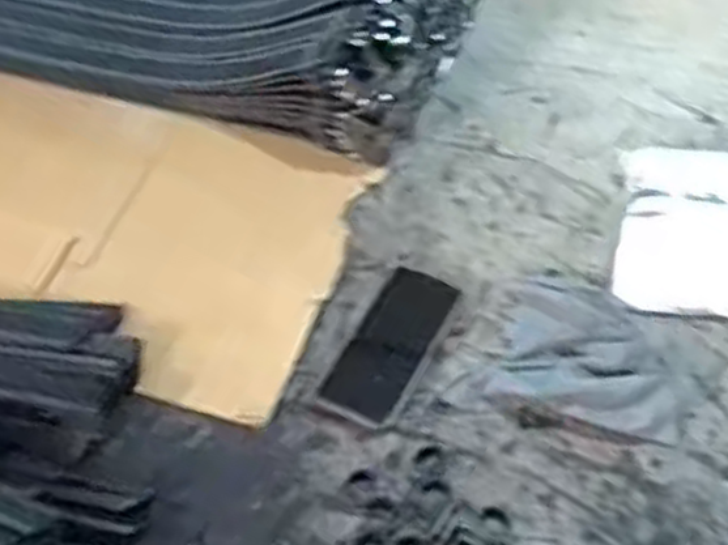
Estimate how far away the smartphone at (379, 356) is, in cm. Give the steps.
Opposite edges: (433, 277), (344, 416)
Physical size parallel to the image plane: about 15.0 cm
Apparent size = sqrt((433 - 344)^2 + (416 - 277)^2) = 165 px
Focal length: about 1000 px
Depth = focal length * physical size / apparent size = 1000 * 15.0 / 165 = 90.9 cm
